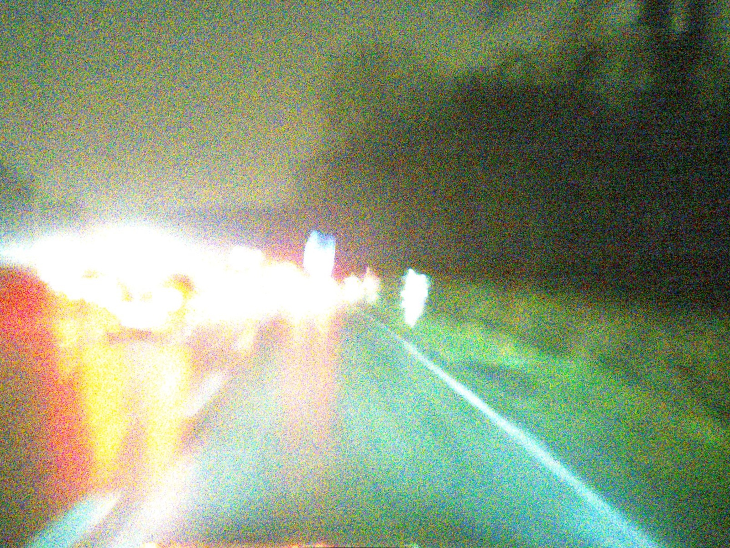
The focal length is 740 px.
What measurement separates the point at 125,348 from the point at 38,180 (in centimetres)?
1890

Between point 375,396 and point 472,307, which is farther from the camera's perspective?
point 472,307

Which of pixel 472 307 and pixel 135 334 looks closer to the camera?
pixel 135 334

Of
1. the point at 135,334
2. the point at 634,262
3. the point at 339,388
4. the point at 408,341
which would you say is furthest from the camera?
the point at 408,341

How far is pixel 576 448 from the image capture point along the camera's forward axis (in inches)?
267

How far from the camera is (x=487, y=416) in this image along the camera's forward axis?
8.18 meters

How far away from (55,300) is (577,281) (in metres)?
14.7

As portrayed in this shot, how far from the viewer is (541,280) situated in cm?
1849

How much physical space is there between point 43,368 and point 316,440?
239 inches

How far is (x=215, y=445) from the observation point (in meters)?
6.67

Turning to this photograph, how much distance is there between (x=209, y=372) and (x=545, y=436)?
562 centimetres

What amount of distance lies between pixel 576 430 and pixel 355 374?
442 cm

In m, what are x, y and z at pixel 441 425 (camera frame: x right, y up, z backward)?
(0.79, -1.49, -7.62)

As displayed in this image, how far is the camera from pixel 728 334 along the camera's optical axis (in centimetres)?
906

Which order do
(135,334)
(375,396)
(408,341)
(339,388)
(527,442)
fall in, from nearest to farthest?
(527,442)
(375,396)
(339,388)
(135,334)
(408,341)

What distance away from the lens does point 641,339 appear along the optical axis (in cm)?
1133

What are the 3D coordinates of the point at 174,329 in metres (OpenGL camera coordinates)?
(-3.68, -1.01, -14.13)

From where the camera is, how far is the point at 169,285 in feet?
47.0

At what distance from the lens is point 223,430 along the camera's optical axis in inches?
278

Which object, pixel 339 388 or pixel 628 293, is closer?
pixel 339 388

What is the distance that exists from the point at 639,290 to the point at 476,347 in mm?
3960

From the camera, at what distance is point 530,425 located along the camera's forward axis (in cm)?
754

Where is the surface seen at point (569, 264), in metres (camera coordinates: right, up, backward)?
(5.01, 0.22, -18.16)
